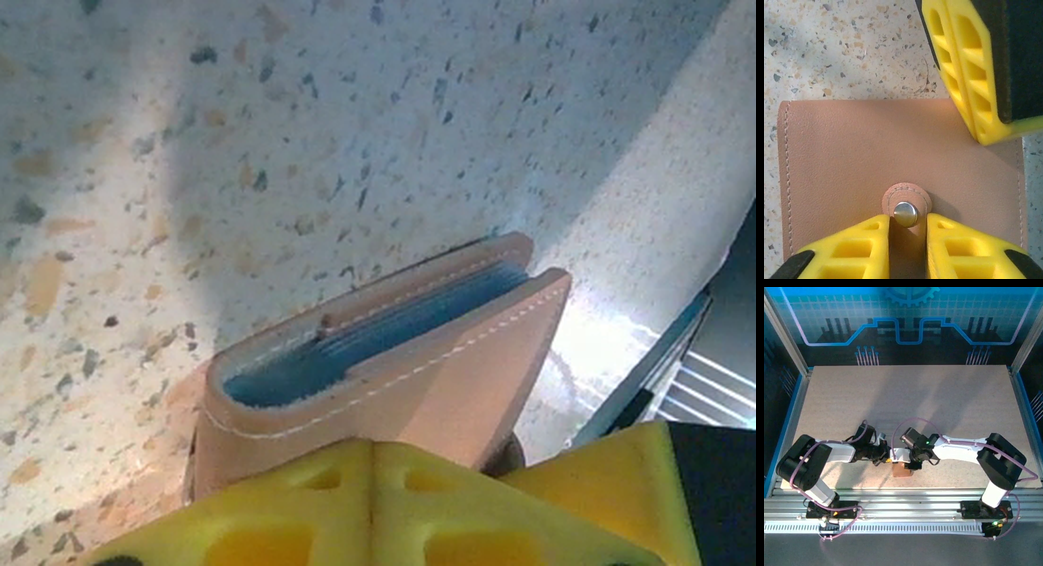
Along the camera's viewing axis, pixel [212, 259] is 3.0 inches out.
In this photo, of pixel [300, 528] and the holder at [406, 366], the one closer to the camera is pixel [300, 528].
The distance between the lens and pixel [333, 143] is 3.3 inches.
